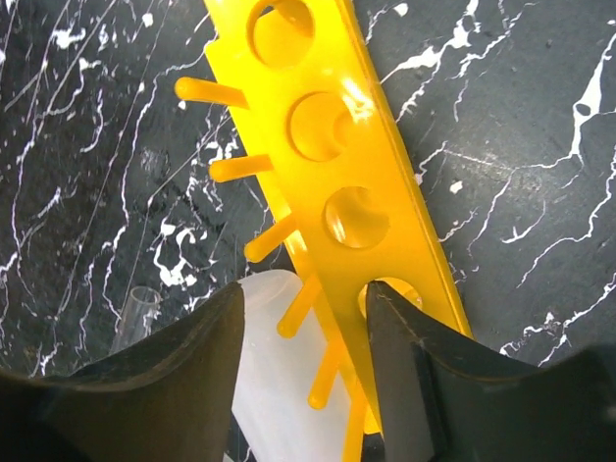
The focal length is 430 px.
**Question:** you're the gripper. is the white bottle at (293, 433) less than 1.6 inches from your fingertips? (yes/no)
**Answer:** No

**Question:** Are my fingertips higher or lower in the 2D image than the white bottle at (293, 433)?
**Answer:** Higher

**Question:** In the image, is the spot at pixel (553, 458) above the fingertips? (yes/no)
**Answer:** No

